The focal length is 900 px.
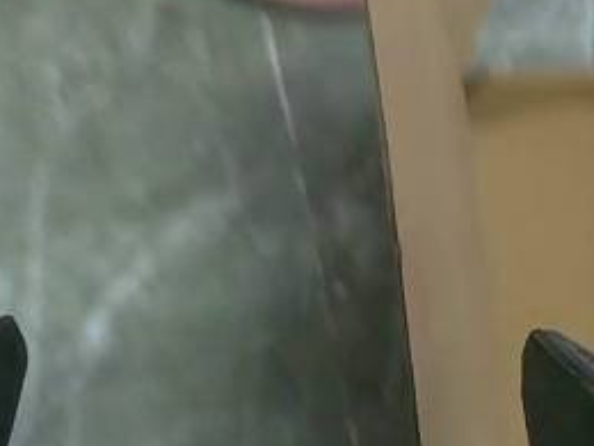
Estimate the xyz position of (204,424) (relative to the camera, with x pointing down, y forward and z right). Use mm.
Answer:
(92, 408, -42)

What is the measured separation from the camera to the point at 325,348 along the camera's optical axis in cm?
43.6

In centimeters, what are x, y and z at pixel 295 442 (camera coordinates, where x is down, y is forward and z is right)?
(10.5, 42.5, 0.0)

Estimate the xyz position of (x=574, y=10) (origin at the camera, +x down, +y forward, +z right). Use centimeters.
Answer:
(-12.5, 52.5, 16.3)

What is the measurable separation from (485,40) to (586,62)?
72 millimetres

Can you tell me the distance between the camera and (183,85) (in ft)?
1.38

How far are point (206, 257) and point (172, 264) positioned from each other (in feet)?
0.06

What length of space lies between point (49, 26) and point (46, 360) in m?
0.15

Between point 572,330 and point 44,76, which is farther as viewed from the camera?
point 572,330

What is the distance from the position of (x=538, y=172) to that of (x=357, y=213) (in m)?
0.11

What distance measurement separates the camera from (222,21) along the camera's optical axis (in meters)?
0.43

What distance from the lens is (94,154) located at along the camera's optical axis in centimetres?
40.0

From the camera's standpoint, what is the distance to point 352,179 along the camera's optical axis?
0.45 m

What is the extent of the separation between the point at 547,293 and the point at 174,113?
0.737ft

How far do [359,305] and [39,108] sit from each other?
0.18 meters

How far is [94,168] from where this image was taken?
1.309 feet

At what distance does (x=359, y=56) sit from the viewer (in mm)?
461

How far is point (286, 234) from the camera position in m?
0.43

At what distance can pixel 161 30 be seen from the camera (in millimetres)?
418
